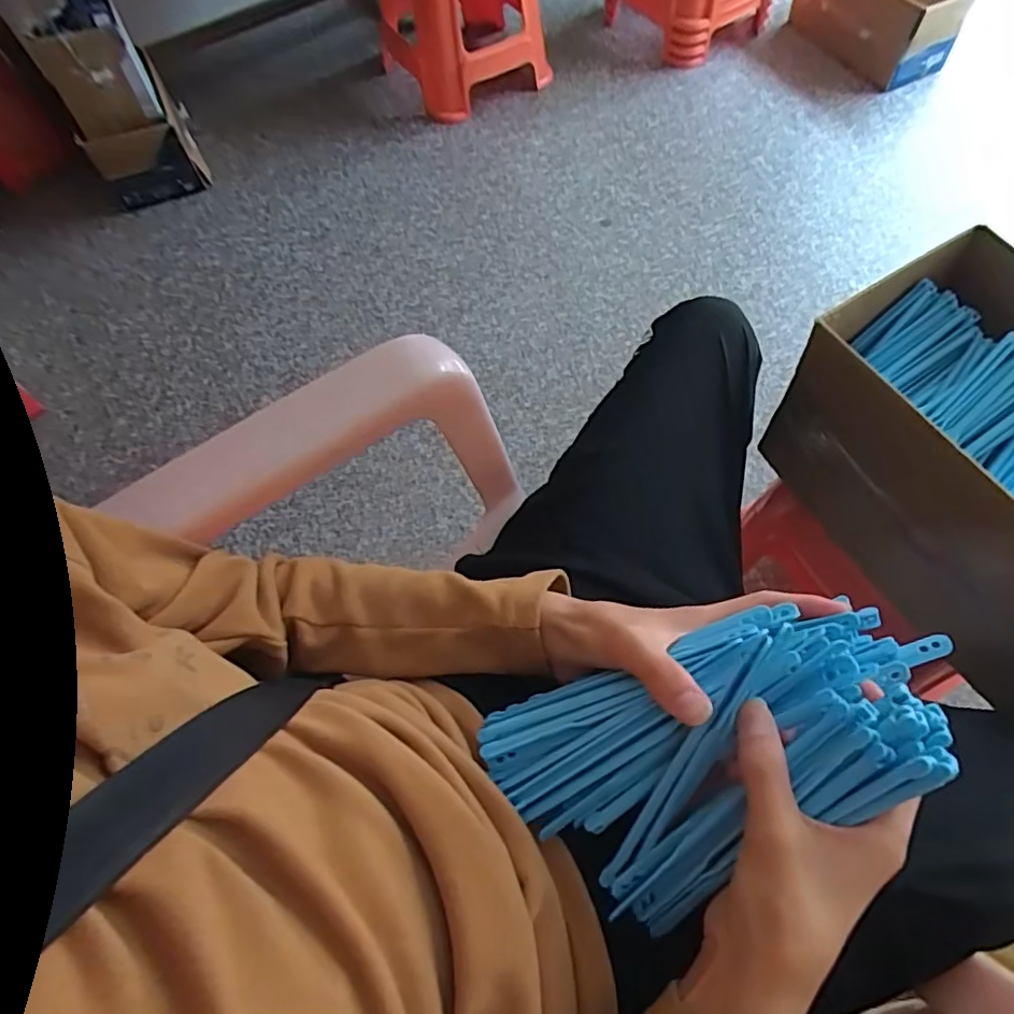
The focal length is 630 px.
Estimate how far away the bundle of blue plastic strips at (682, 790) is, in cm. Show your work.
Opposite edges: (540, 838), (947, 636)
Actual size: about 21.0 cm
Size in pixels = sqrt((947 - 540)^2 + (838 - 636)^2) = 454 px
Depth = focal length * actual size / size in pixels = 630 * 21.0 / 454 = 29.1 cm
